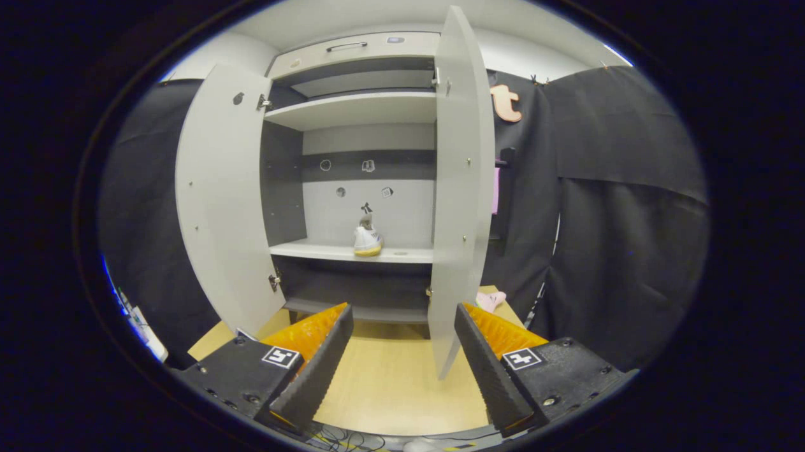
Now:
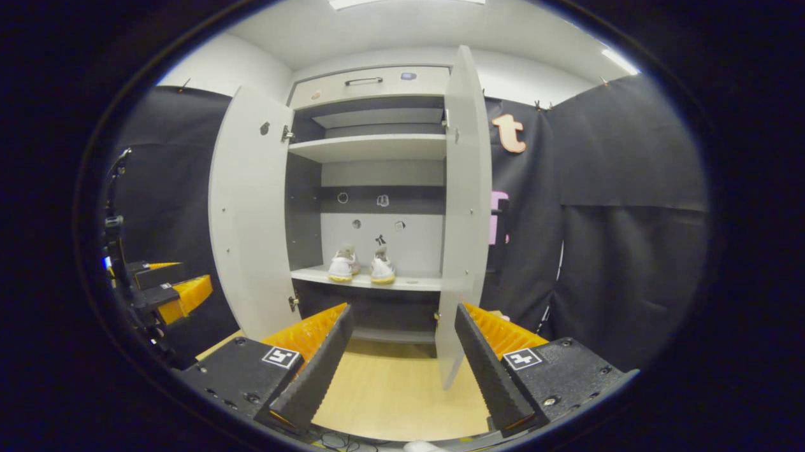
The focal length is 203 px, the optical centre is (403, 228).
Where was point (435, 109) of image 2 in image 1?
[424, 71]
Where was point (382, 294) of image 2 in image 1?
[367, 267]
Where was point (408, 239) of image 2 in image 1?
[396, 205]
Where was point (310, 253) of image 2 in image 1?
[291, 226]
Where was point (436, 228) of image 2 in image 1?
[426, 194]
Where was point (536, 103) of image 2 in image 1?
[533, 77]
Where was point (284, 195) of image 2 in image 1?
[260, 165]
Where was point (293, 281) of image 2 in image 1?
[273, 258]
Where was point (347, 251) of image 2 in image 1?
[331, 221]
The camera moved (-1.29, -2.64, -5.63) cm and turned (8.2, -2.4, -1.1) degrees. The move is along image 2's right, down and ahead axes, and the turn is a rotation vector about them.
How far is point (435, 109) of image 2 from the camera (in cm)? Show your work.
Match in image 1: (424, 71)
Lens distortion: too large to triangulate
Depth ≈ 54.5 cm
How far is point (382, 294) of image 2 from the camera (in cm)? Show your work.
Match in image 1: (367, 267)
Lens distortion: too large to triangulate
Depth ≈ 80.1 cm
